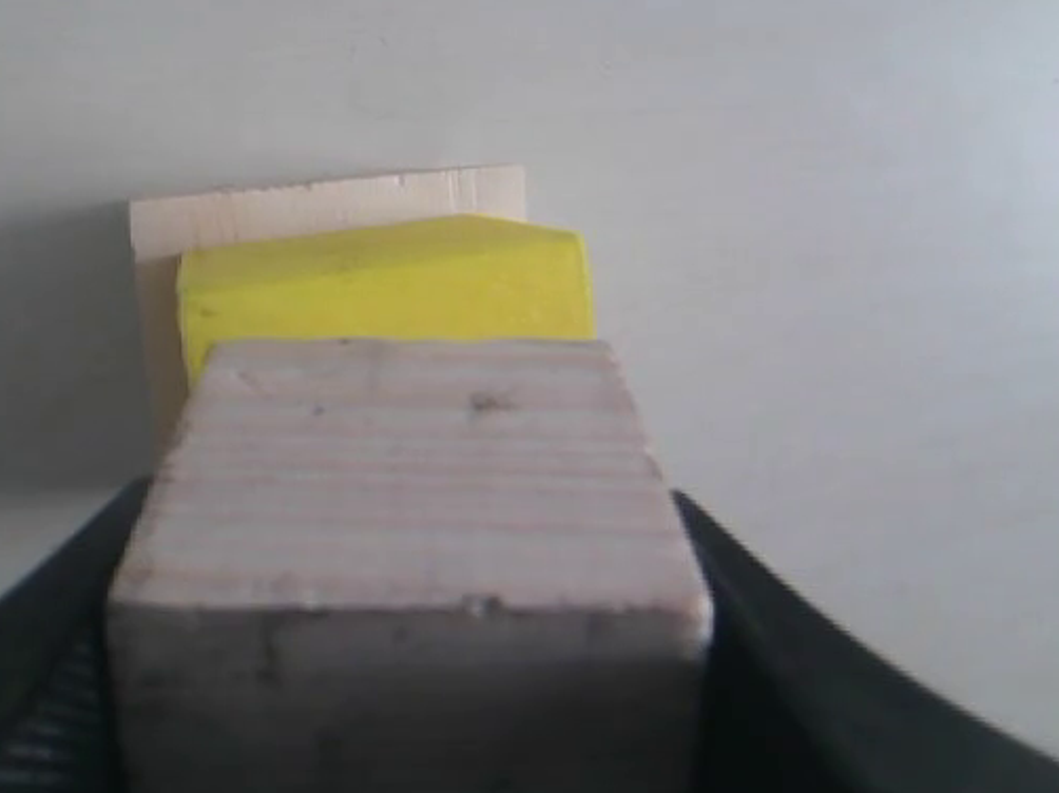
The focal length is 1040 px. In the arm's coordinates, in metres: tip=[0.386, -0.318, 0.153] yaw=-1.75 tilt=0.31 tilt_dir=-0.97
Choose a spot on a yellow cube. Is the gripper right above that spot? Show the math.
Yellow cube: pixel (460, 277)
Spot straight below the gripper: (277, 313)
Gap right in the picture ≈ 0.014 m
Gap up in the picture ≈ 0.028 m
Picture right, in the arm's axes = (cos(yaw), sin(yaw)) = (cos(-1.75), sin(-1.75)) = (-0.178, -0.984)
Picture up, in the arm's axes = (-sin(yaw), cos(yaw)) = (0.984, -0.178)
Move = gap right × picture right + gap up × picture up = 0.014 × (-0.178, -0.984) + 0.028 × (0.984, -0.178) = (0.025, -0.019) m
Goal = tip + move = (0.386, -0.318) + (0.025, -0.019) = (0.411, -0.337) m
Distance to move = √(0.025² + (-0.019)²) = 0.031 m
Lined up (within 0.02 m)? 0.031 ≥ 0.02, so no
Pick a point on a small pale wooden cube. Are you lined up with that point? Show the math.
Small pale wooden cube: pixel (414, 606)
Spot straight below the gripper: (277, 313)
Gap right in the picture ≈ -0.010 m (measured parallel to the ground, though from here the point appears right of the landing spot)
Gap up in the picture ≈ 0.014 m (measured parallel to the ground, though from here the point appears below the landing spot)
Picture right, in the arm's axes = (cos(yaw), sin(yaw)) = (cos(-1.75), sin(-1.75)) = (-0.178, -0.984)
Picture up, in the arm's axes = (-sin(yaw), cos(yaw)) = (0.984, -0.178)
Move = gap right × picture right + gap up × picture up = -0.010 × (-0.178, -0.984) + 0.014 × (0.984, -0.178) = (0.016, 0.007) m
Goal = tip + move = (0.386, -0.318) + (0.016, 0.007) = (0.402, -0.311) m
Distance to move = √(0.016² + 0.007²) = 0.017 m
Lined up (within 0.02 m)? 0.017 < 0.02, so yes
